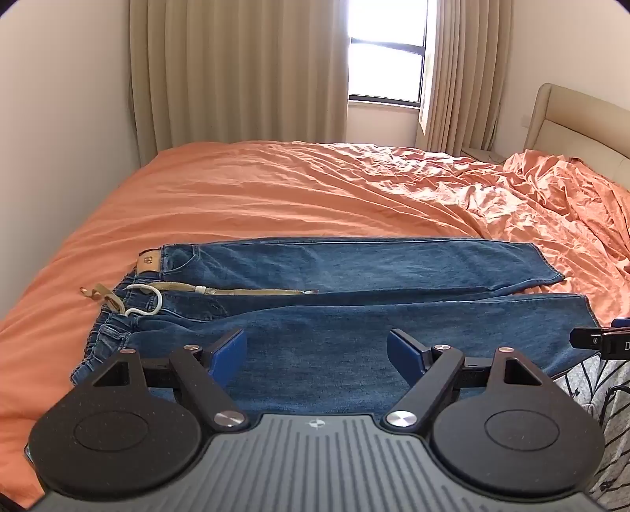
Measured point to point, the surface at (260, 318) and the surface at (274, 297) are 6.5 centimeters apart.
The distance between the lens and the surface at (303, 238) is 63.2 centimeters.
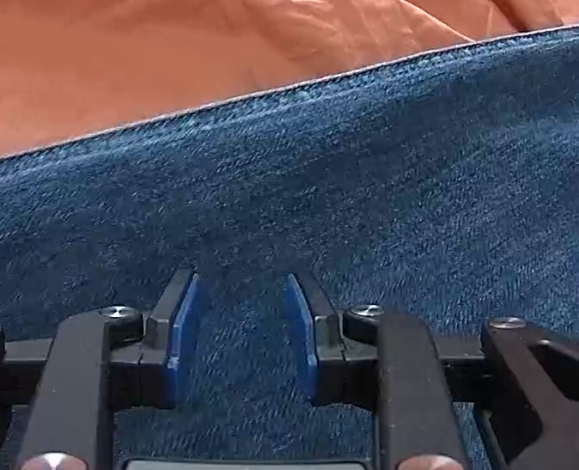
Measured point to point, the surface at (362, 166) and the surface at (463, 39) are 9.5 centimeters apart.
The distance between the lens and the surface at (463, 39) is 25.6 centimeters.
